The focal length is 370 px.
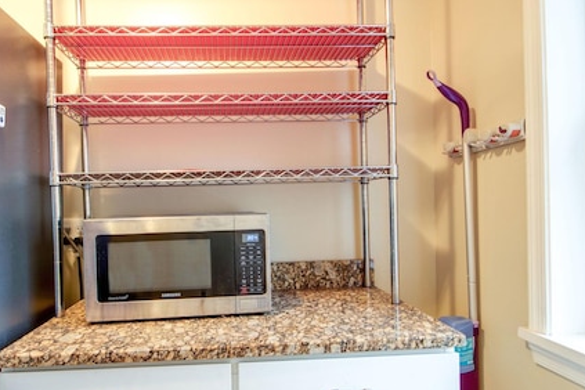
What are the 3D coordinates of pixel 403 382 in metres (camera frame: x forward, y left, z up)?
(0.93, -0.27, -0.47)

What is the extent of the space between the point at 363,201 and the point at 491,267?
0.48 meters

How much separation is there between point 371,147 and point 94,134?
1.10 metres

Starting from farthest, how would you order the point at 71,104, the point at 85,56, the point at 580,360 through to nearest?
1. the point at 85,56
2. the point at 71,104
3. the point at 580,360

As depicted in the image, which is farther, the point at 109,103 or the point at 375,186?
the point at 375,186

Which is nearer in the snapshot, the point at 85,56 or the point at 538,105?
the point at 538,105

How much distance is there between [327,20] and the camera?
5.05 ft

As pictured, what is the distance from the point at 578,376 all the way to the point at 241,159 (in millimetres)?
1170

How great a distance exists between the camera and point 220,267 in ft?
3.52

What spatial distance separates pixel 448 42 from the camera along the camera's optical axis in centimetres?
149

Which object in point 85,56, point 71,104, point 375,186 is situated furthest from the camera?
point 375,186

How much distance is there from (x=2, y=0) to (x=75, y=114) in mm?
566

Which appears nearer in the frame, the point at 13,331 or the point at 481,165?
the point at 13,331

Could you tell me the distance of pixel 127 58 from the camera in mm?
1312

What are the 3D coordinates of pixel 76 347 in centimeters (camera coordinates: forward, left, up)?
(81, 52, -37)

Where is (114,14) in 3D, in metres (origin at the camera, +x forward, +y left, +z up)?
(1.40, 0.70, 0.70)

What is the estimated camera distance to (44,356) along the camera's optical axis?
774mm

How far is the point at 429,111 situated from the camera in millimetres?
1584

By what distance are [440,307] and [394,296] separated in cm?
42

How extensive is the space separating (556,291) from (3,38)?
1.62 m

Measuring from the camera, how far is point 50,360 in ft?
2.54

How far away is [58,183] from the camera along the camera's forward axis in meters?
1.04

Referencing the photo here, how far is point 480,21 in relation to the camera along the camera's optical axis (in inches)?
51.4
